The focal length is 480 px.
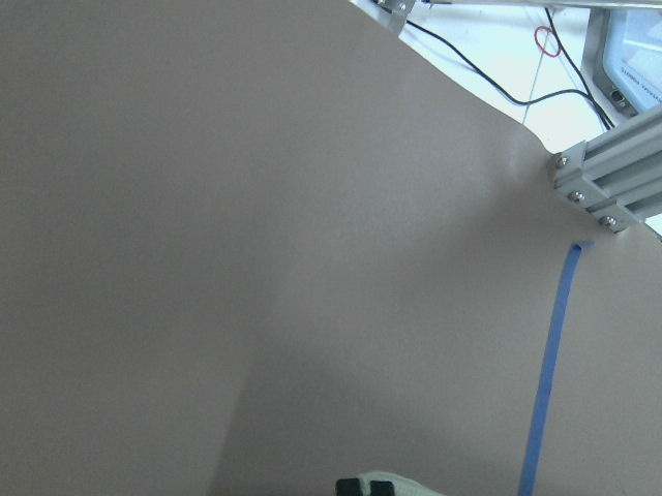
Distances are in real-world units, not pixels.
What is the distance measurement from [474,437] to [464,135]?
0.189 meters

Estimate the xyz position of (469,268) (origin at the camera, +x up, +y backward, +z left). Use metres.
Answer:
(-0.011, -0.292, -0.083)

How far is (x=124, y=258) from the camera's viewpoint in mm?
212

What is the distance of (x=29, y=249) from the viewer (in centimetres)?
19.7

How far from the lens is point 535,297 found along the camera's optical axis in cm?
30.9

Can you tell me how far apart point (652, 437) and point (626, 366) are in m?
0.049

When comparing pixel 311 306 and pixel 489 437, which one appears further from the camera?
pixel 489 437

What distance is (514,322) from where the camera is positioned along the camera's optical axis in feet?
0.971

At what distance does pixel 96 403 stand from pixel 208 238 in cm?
8.5

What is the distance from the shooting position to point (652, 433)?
0.320 m

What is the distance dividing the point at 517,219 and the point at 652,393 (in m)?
0.155

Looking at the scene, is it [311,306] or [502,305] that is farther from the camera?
[502,305]

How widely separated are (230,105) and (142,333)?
0.410 feet

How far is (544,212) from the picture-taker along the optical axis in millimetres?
331

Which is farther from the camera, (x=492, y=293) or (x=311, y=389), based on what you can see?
(x=492, y=293)

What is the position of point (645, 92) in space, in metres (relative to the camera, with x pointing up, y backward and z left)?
(0.193, -0.584, -0.383)

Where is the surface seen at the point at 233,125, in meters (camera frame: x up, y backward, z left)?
(0.066, -0.252, 0.051)

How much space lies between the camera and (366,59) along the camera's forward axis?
0.304m

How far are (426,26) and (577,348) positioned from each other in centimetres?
35.4

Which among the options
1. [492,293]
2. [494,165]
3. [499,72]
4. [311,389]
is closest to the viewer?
[311,389]

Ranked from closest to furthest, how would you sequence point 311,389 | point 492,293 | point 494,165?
point 311,389, point 492,293, point 494,165

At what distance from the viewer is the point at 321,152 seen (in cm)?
27.1

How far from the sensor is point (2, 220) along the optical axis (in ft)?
0.642
